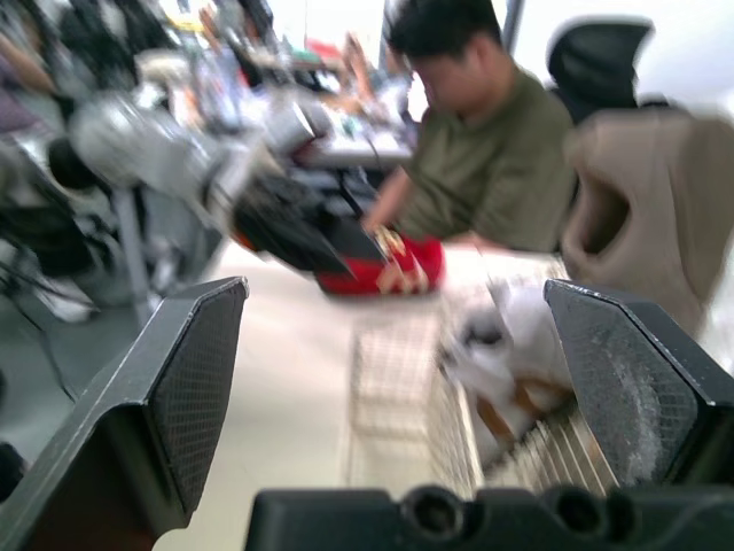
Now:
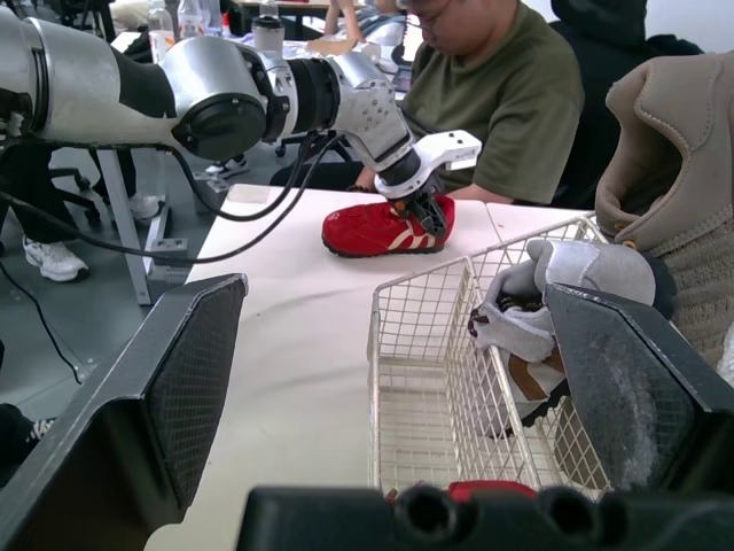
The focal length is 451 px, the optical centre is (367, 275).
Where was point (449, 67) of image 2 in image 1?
[451, 126]
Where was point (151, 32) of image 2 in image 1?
[176, 91]
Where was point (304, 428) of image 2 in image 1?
[283, 468]
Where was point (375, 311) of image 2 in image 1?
[356, 353]
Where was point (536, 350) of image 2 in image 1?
[501, 389]
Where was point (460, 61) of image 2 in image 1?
[462, 121]
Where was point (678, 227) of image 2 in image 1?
[632, 273]
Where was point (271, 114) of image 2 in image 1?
moved
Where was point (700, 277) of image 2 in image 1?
hidden
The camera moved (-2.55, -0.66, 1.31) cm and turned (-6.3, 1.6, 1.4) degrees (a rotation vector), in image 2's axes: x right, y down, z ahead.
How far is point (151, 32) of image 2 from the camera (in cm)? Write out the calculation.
Match in image 1: (176, 91)
Lens distortion: small
Without the rotation = (176, 91) rotated by (6.3, -1.6, -1.4) degrees = (145, 33)
Parallax in x = 145 - 151 = -6 px, too small to triangulate
Depth by eye ~ 109.3 cm
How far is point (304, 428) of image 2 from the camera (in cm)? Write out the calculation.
Match in image 1: (283, 468)
Lens distortion: small
Without the rotation = (283, 468) rotated by (6.3, -1.6, -1.4) degrees = (277, 415)
Parallax in x = 277 - 304 = -27 px
Pixels from centre = 277 - 367 = -90 px
Depth = (focal length * move right - pixels from centre * move ahead) / parallax = (451 * (-2.55) - (-90) * 1.31) / (-27) = (-1150.05 - (-117.9)) / (-27) = -1032.15 / (-27) = 38.2 cm
